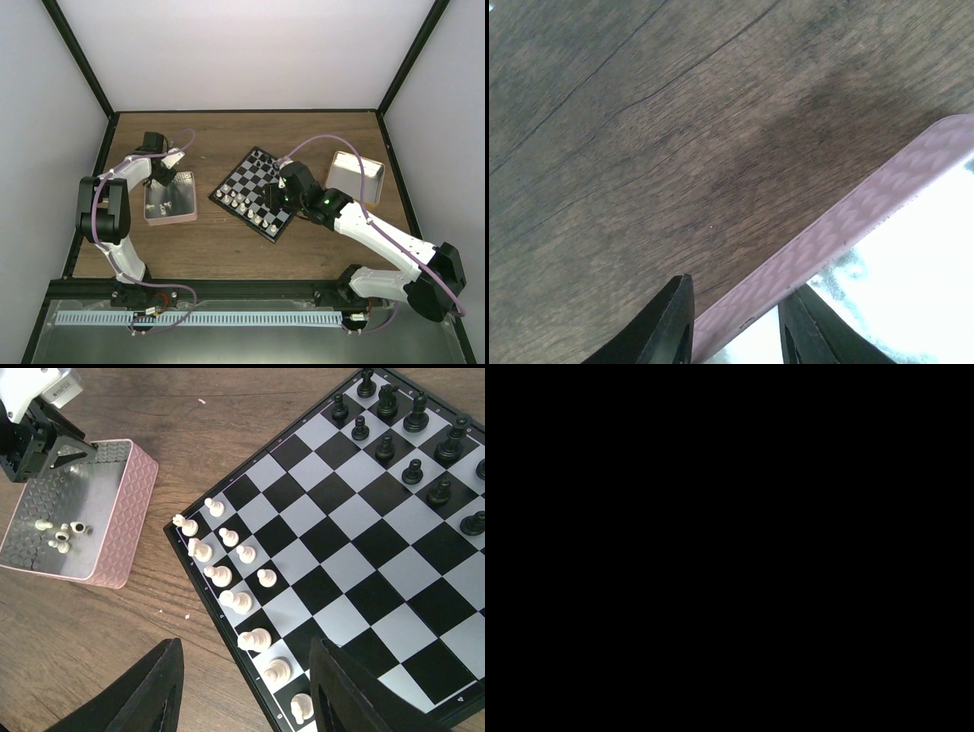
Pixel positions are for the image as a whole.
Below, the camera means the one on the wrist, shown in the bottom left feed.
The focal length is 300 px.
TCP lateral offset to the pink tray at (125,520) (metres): left by 0.136
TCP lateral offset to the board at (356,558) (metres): right by 0.093
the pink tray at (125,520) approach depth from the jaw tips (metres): 0.245
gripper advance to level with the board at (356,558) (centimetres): 14.9
